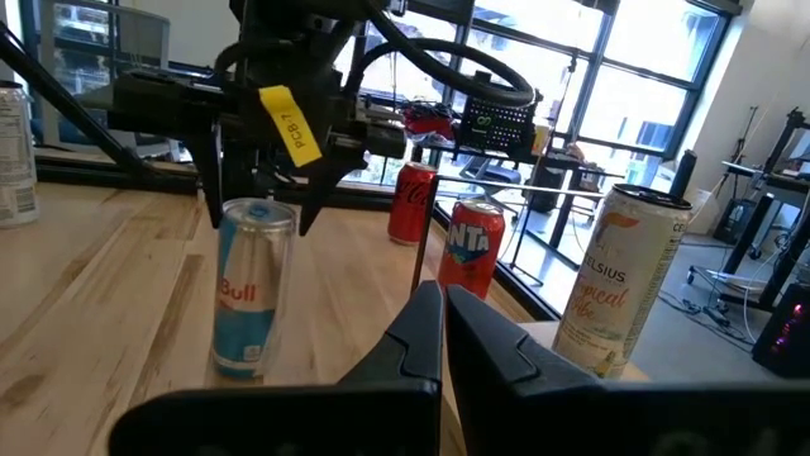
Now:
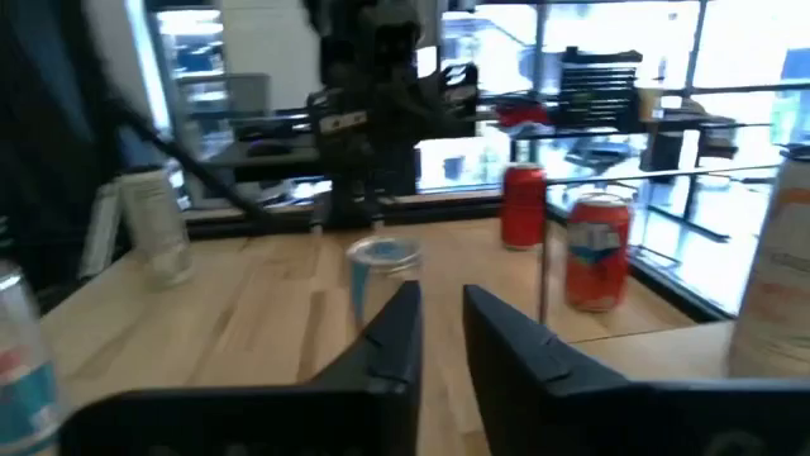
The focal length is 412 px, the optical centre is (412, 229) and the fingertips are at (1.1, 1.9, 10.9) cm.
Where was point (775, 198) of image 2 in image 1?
[600, 220]
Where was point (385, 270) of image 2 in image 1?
[255, 230]
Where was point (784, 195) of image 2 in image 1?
[607, 218]
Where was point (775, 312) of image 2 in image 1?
[588, 309]
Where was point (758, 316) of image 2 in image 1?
[577, 312]
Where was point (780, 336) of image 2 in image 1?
[589, 328]
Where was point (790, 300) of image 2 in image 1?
[599, 300]
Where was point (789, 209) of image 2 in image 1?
[609, 229]
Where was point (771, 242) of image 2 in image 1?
[593, 253]
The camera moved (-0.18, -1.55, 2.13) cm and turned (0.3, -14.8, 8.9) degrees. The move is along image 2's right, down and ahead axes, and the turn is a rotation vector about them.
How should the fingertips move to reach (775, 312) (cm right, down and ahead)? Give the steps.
Same point in image 1: (588, 309)
Lens distortion: small, but there's too little parallax to triangulate reliably
Estimated depth ~ 24.8 cm
Right of the camera ~ 22.1 cm
Down from the camera ~ 5.1 cm
Offset = (right, down, depth) - fingertips = (22.1, 5.1, 24.8) - (1.1, 1.9, 10.9) = (21.0, 3.2, 13.9) cm
Between the fingers? no
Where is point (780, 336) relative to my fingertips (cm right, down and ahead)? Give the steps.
Same point in image 1: (589, 328)
Lens distortion: small
With the camera's turn undone = (589, 328) rotated by (-0.3, 14.8, -8.9) degrees = (751, 305)
Disparity in y = 305 - 336 = -31 px
Pixels from centre = 305 - 229 = 76 px
Depth = (focal length * move down - pixels from centre * move ahead) / disparity = (412 * (-1.55) - 76 * 2.13) / (-31) = (-638.6 - 161.88) / (-31) = -800.48 / (-31) = 25.8 cm
Right of the camera ~ 23.3 cm
Down from the camera ~ 6.8 cm
Offset = (right, down, depth) - fingertips = (23.3, 6.8, 25.8) - (1.1, 1.9, 10.9) = (22.2, 4.9, 14.9) cm
Between the fingers? no
